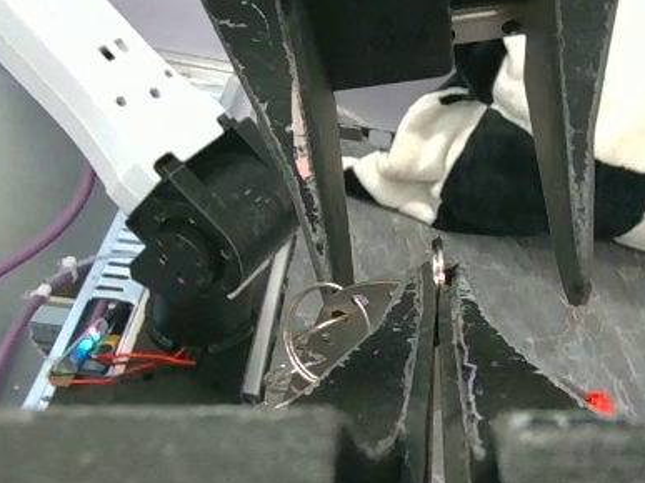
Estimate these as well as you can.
The spot at 554,224 has a depth from the camera of 17.7 centimetres.
The distance between the camera and the spot at 89,170 comes out to 58.1 centimetres.
Of the spot at 599,352 and the spot at 35,74, the camera is farther from the spot at 599,352.
The distance between the camera and the spot at 252,337 comes out to 48.8 centimetres.
From the spot at 314,94 to the spot at 554,224 it is 6.8 centimetres.
In the real scene, the spot at 89,170 and the spot at 562,323 are separated by 37.7 centimetres, point to point.
